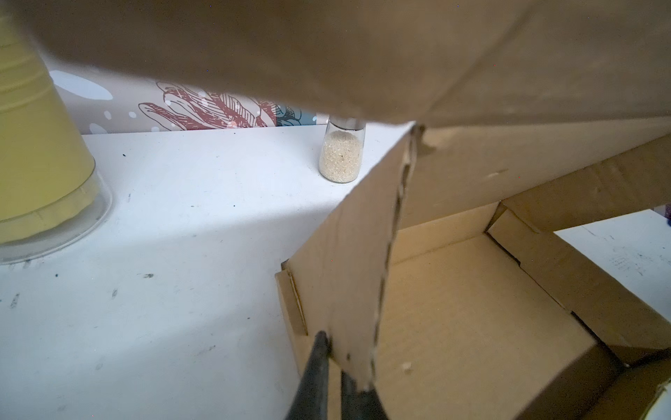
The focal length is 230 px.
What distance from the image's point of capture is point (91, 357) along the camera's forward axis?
161 mm

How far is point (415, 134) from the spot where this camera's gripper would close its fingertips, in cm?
7.9

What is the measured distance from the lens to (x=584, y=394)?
0.637ft

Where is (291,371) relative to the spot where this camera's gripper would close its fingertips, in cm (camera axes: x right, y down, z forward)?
(-3.0, 6.4, 8.0)

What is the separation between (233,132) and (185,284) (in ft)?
0.876

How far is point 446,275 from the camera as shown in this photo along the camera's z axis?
10.05 inches

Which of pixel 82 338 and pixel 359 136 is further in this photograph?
pixel 359 136

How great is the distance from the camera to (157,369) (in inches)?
6.40

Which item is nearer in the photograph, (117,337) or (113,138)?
(117,337)

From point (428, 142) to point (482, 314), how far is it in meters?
0.235

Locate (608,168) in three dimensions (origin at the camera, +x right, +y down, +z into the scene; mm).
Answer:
(217, -27, 186)

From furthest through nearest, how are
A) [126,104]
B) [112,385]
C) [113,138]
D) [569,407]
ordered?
[126,104] > [113,138] > [569,407] > [112,385]

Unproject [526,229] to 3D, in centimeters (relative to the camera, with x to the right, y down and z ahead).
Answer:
(21.8, 2.6, 26.8)

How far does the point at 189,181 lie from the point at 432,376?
0.324 meters

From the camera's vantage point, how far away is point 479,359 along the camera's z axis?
198 mm

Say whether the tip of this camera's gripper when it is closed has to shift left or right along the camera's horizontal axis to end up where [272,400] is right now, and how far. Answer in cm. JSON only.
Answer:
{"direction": "left", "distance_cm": 4.1}

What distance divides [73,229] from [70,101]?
255 millimetres

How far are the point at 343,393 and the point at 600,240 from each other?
0.481m

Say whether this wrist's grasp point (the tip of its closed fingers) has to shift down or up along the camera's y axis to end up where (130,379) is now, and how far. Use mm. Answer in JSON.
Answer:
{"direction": "down", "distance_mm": 57}

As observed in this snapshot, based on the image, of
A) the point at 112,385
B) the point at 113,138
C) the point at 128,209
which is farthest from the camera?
the point at 113,138

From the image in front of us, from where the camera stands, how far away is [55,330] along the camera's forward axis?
0.169m

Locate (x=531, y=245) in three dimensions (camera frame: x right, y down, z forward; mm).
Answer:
(223, 43, 267)

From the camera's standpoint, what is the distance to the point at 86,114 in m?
0.357

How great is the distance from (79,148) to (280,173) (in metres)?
0.200

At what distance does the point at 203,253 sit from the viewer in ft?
0.759

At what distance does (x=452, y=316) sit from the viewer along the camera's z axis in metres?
0.222

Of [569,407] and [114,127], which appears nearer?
[569,407]
